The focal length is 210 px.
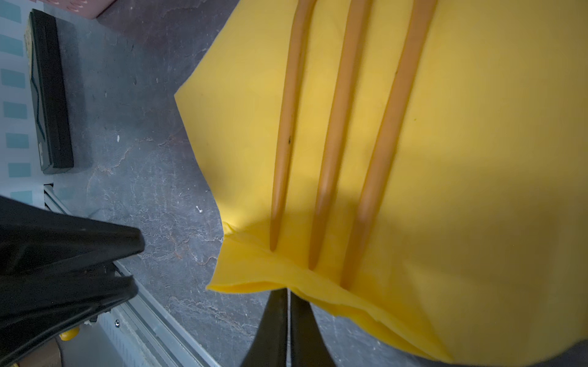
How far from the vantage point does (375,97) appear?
0.09m

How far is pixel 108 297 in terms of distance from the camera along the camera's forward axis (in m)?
0.10

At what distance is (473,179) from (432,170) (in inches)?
0.53

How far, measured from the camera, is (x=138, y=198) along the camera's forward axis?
230mm

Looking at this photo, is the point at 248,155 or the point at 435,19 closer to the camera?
the point at 435,19

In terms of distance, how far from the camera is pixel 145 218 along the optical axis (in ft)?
0.74

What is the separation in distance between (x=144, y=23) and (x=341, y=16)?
0.671 feet

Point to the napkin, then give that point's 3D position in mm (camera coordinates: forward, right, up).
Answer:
(477, 159), at (77, 71, 6)

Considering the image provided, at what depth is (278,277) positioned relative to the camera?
0.300ft

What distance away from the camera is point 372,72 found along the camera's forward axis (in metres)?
0.09

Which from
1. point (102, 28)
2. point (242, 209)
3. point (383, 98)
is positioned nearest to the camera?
point (383, 98)

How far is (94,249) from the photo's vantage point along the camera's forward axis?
0.325ft

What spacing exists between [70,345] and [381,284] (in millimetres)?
666

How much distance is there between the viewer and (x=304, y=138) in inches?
4.44

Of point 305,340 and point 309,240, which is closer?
point 305,340

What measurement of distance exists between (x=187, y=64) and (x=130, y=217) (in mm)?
185

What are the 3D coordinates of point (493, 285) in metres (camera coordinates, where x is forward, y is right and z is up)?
(0.077, 0.077, -0.039)

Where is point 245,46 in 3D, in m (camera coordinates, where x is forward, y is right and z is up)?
(0.131, -0.028, 0.078)
